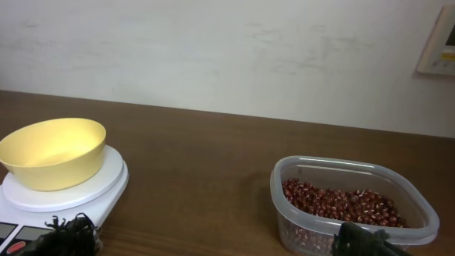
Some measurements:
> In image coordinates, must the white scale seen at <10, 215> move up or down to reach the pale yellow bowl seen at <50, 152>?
Up
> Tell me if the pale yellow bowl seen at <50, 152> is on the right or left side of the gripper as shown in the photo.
Left
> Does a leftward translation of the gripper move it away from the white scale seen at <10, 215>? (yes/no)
No
